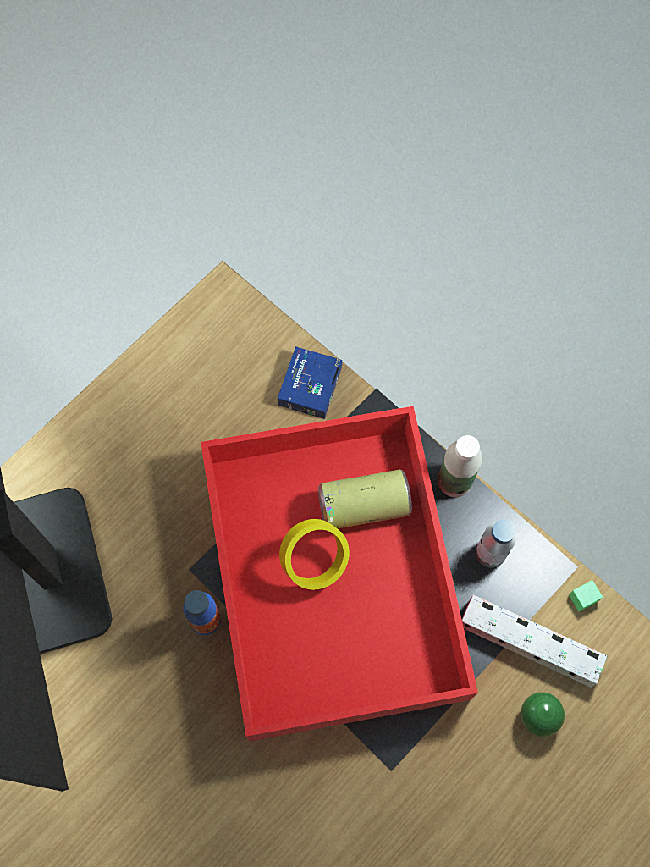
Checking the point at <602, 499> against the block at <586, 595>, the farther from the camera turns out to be the point at <602, 499>.
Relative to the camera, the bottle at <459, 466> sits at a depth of 1.49 meters.
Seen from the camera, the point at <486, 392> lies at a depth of 2.56 meters.
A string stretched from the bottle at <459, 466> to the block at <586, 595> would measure 0.25 meters.
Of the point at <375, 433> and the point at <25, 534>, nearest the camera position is the point at <25, 534>.
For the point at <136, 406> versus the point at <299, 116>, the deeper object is the point at <299, 116>.
